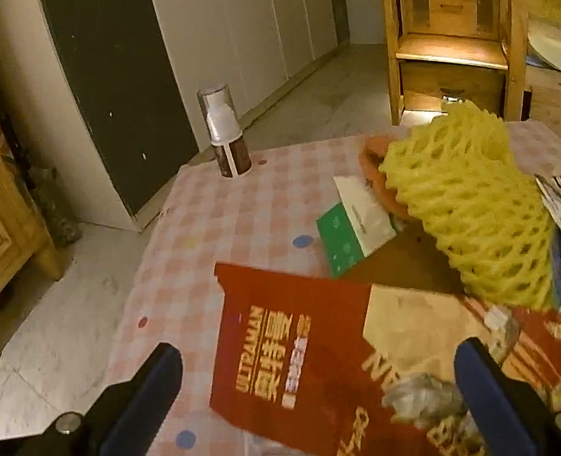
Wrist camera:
[INFO] distance camera to the red packet at 319,361 (inches): 5.9
[INFO] front-most of the spot at 168,23, the spot at 290,60: spot at 168,23
[INFO] nearer the camera, the spot at 17,198 or the spot at 344,194: spot at 344,194
[INFO] distance the spot at 344,194 to the red packet at 319,361 (inches): 4.6
[INFO] depth of the spot at 136,45 (inches): 37.3
[INFO] line length the spot at 168,23 to the spot at 290,60 (inches): 34.6
[INFO] the spot at 136,45–the spot at 210,167 distance (inches): 31.7
[INFO] lens-to-spot at 210,167 distance (inches): 16.1
